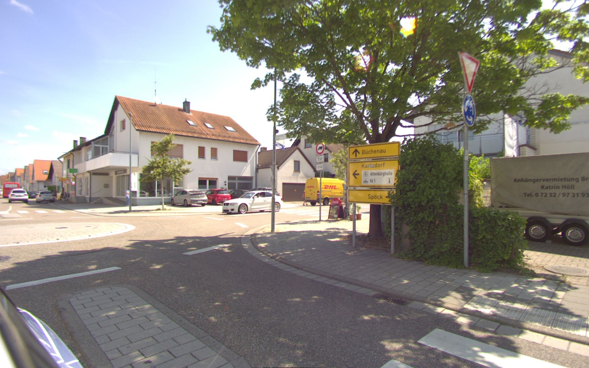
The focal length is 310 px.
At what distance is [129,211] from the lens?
23.4 m

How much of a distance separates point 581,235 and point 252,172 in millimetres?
30451

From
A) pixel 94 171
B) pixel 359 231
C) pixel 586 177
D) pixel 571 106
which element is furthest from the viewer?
pixel 94 171

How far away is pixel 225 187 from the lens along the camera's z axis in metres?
33.3

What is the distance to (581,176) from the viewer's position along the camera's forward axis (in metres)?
7.72

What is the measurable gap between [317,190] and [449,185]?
22457mm

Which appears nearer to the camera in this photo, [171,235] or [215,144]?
[171,235]

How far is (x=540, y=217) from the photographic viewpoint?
8366mm

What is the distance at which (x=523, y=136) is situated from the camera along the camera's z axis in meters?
16.1

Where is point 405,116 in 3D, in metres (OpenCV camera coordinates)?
(2.64, -1.47, 6.99)

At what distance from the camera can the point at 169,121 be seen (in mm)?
32040

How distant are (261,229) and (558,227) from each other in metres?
9.53

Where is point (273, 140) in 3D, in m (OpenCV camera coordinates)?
(-0.59, -1.48, 10.90)

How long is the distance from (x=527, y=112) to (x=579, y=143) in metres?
14.6

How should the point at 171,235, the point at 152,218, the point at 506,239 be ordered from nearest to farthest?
1. the point at 506,239
2. the point at 171,235
3. the point at 152,218

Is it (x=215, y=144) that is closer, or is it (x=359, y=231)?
(x=359, y=231)

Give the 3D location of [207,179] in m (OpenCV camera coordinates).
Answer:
(-8.55, -0.37, 31.91)

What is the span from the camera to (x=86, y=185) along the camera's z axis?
124 feet

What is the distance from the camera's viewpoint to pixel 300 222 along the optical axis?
50.2 feet

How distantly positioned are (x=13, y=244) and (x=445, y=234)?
10619 millimetres

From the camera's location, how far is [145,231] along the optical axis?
11.3 meters

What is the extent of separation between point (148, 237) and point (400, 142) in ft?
26.2

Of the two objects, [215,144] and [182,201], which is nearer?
[182,201]
